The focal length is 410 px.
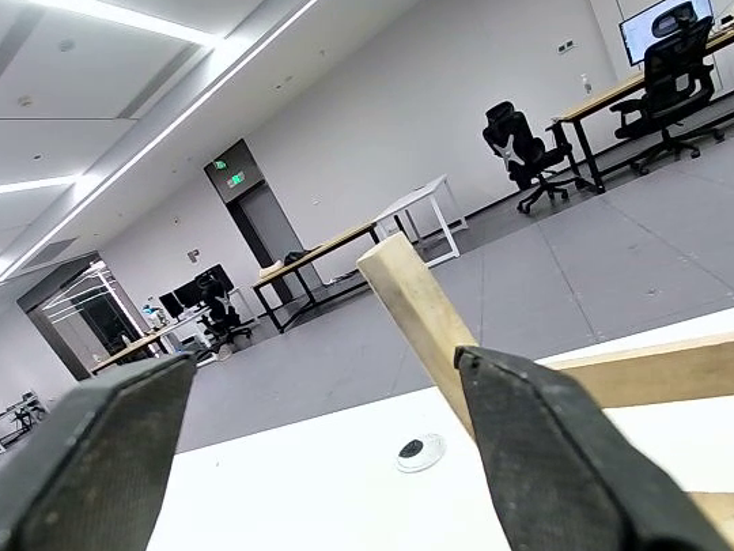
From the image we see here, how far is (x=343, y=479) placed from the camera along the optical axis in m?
0.41

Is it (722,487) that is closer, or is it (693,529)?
(693,529)

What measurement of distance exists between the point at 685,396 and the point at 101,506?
0.21 m

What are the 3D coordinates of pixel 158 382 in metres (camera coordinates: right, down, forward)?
(-0.041, 0.021, 0.077)

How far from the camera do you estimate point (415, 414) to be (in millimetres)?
457

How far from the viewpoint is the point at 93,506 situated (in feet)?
0.18

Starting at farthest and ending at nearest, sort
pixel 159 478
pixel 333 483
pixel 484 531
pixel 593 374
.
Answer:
1. pixel 333 483
2. pixel 484 531
3. pixel 593 374
4. pixel 159 478

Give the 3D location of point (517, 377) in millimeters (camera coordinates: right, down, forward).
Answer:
(28, 19, 77)

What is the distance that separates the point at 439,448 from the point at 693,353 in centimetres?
26.1

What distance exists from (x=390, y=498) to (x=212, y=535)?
0.23 metres

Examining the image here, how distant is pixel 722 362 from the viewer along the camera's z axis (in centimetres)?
16.9

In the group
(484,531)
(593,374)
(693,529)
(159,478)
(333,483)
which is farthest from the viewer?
(333,483)

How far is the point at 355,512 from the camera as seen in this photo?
0.36 m

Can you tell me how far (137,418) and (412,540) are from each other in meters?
0.31

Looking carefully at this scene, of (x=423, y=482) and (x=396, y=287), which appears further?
(x=423, y=482)

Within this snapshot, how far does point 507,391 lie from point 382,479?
355mm

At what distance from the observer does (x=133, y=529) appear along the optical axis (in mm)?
65

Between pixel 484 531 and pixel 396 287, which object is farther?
pixel 484 531

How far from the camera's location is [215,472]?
1.868 ft

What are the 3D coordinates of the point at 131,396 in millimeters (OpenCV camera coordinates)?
(-41, 21, 67)

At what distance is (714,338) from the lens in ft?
0.57

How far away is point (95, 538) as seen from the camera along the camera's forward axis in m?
0.06
